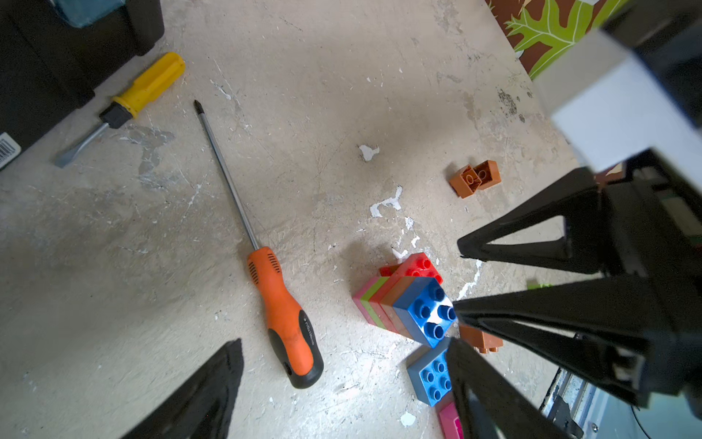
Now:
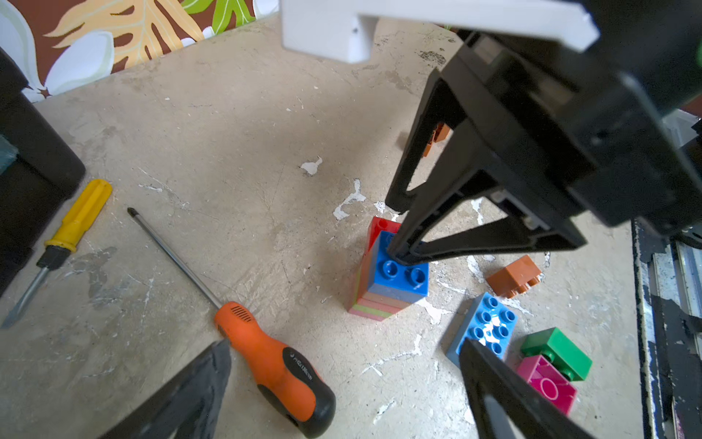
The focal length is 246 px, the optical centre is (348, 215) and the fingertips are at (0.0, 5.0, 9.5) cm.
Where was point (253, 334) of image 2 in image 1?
[279, 286]
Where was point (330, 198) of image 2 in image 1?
[373, 192]
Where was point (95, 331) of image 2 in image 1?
[138, 210]
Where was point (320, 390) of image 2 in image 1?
[317, 356]
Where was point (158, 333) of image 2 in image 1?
[193, 239]
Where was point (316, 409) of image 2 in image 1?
[311, 370]
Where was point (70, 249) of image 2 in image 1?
[133, 116]
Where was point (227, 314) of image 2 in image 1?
[263, 258]
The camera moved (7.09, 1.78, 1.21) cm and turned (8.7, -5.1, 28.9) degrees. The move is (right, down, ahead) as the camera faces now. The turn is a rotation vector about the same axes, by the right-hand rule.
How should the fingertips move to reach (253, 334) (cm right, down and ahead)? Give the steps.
Match in image 1: (279, 286)
Lens distortion: small
Corrected for the turn = (279, 286) rotated by (-8.7, 5.1, -28.9) degrees = (352, 347)
Parallax in x = 352 - 253 = 99 px
Pixels from centre = 352 - 348 = 4 px
Depth = (focal length × move right - pixels from centre × move ahead) / parallax = (246 × 7.09 - 4 × 1.21) / 99 = (1744.14 - 4.84) / 99 = 1739.3 / 99 = 17.6 cm
Right of the camera ≈ -6.8 cm
Down from the camera ≈ 8.0 cm
From the fingertips = (right, down, depth) - fingertips = (-6.8, 8.0, 17.6) - (0.0, 5.0, 9.5) = (-6.8, 3.0, 8.1) cm
Between the fingers? no
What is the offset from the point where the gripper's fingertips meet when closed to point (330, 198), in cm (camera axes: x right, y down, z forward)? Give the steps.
Match in image 1: (373, 192)
Lens distortion: small
Corrected for the turn = (373, 192) rotated by (-8.7, 5.1, -28.9) degrees = (389, 213)
Parallax in x = 389 - 330 = 59 px
Pixels from centre = 389 - 348 = 41 px
Depth = (focal length × move right - pixels from centre × move ahead) / parallax = (246 × 7.09 - 41 × 1.21) / 59 = (1744.14 - 49.61) / 59 = 1694.53 / 59 = 28.7 cm
Right of the camera ≈ -2.1 cm
Down from the camera ≈ -1.8 cm
From the fingertips = (right, down, depth) - fingertips = (-2.1, -1.8, 28.7) - (0.0, 5.0, 9.5) = (-2.1, -6.8, 19.2) cm
Between the fingers? no
